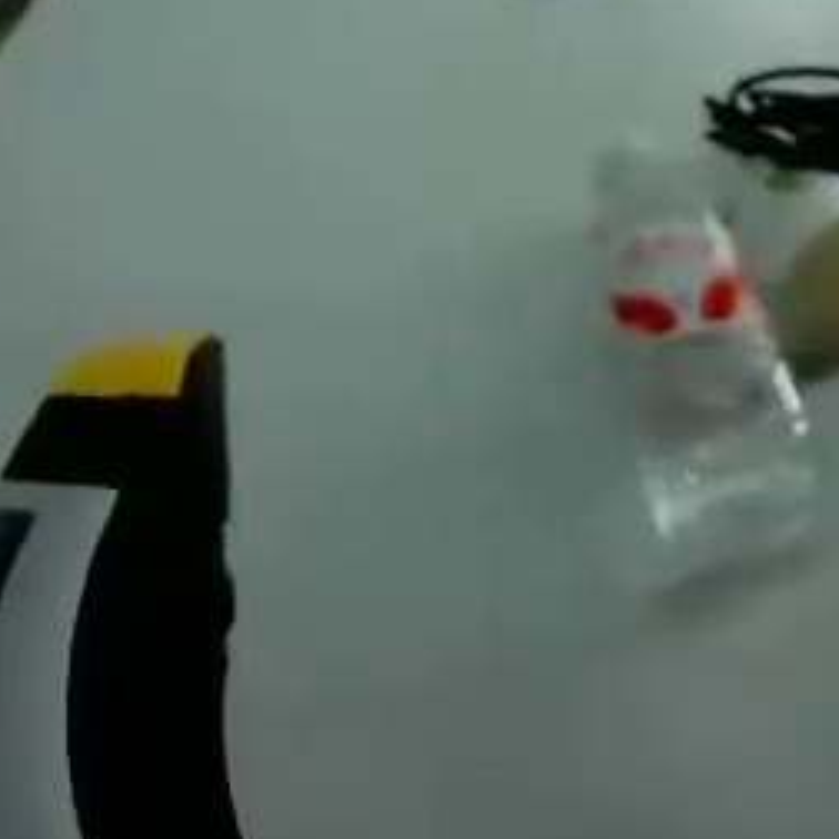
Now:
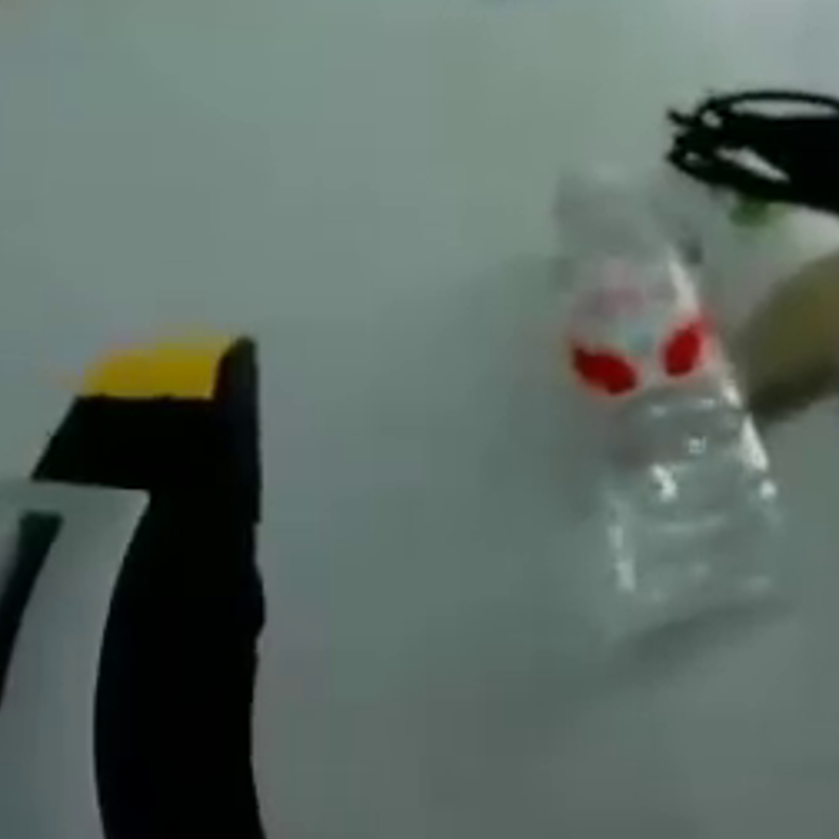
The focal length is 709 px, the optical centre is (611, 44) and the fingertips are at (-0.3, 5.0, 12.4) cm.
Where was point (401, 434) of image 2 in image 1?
[433, 391]
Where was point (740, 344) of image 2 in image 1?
[775, 296]
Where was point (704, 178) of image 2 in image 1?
[739, 150]
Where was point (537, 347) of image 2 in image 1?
[573, 310]
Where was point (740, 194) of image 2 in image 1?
[774, 163]
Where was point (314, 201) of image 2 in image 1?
[350, 183]
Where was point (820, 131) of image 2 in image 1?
out of view
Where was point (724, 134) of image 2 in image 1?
[758, 117]
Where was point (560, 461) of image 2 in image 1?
[594, 416]
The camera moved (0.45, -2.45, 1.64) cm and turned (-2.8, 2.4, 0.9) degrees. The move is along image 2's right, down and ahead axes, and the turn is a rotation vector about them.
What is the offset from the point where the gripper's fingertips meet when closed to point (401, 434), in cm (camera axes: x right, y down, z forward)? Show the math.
In image 1: (433, 391)
Lens distortion: too large to triangulate
Estimated depth ≈ 21.9 cm
Right of the camera ≈ -7.6 cm
Down from the camera ≈ 14.0 cm
From the fingertips = (right, down, depth) − fingertips = (-7.6, 14.0, 21.9) − (-0.3, 5.0, 12.4) = (-7.3, 9.0, 9.5) cm
Between the fingers? no
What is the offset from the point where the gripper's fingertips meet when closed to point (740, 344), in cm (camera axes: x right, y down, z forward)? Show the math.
In image 1: (775, 296)
Lens distortion: too large to triangulate
Estimated depth ≈ 21.1 cm
Right of the camera ≈ 4.2 cm
Down from the camera ≈ 9.7 cm
From the fingertips = (right, down, depth) − fingertips = (4.2, 9.7, 21.1) − (-0.3, 5.0, 12.4) = (4.5, 4.7, 8.7) cm
Between the fingers? no
